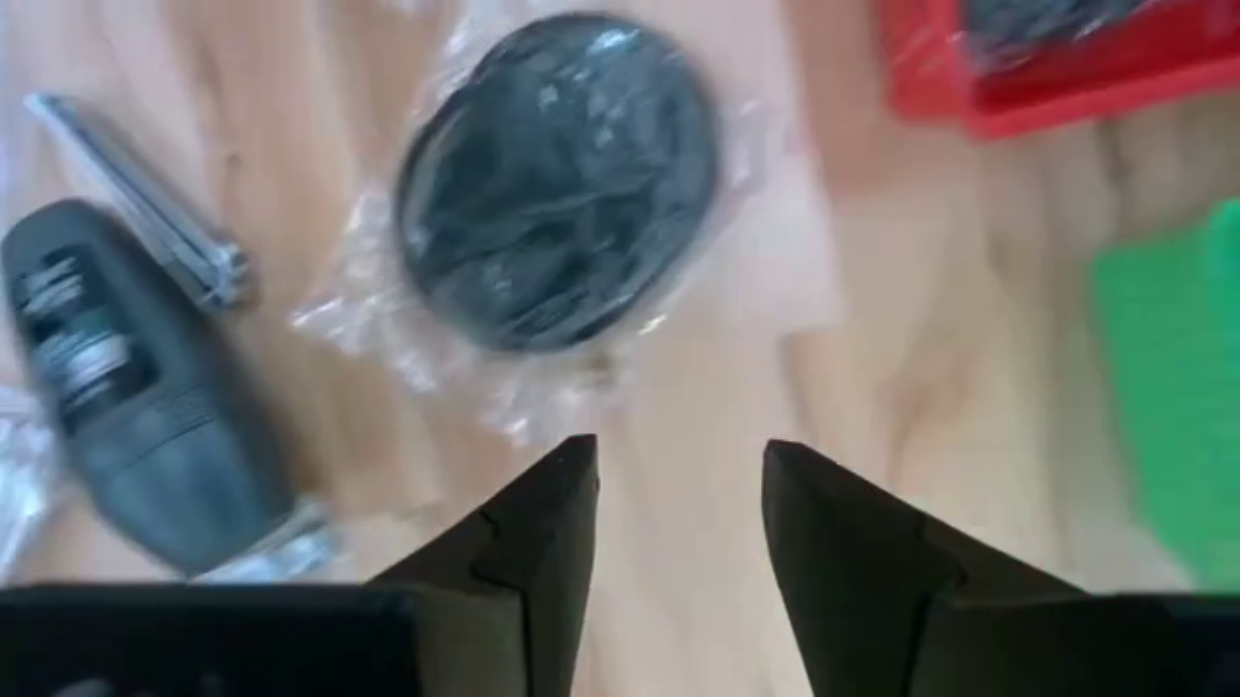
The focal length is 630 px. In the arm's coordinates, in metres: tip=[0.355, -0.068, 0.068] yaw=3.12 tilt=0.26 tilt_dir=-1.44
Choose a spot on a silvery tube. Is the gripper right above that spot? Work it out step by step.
Silvery tube: pixel (134, 194)
Spot straight below the gripper: (670, 386)
Offset right in the picture: about -0.159 m
Offset up in the picture: about 0.057 m
Picture right, in the arm's axes = (cos(yaw), sin(yaw)) = (cos(3.12), sin(3.12)) = (-1.000, 0.022)
Picture up, in the arm's axes = (-sin(yaw), cos(yaw)) = (-0.022, -1.000)
Move = offset right * picture right + offset up * picture up = -0.159 * (-1.000, 0.022) + 0.057 * (-0.022, -1.000) = (0.158, -0.060) m
New position = tip + move = (0.355, -0.068) + (0.158, -0.060) = (0.513, -0.128) m
Length of the move = sqrt(0.158^2 + (-0.060)^2) = 0.169 m
Lined up (within 0.02 m)? 0.169 >= 0.02, so no
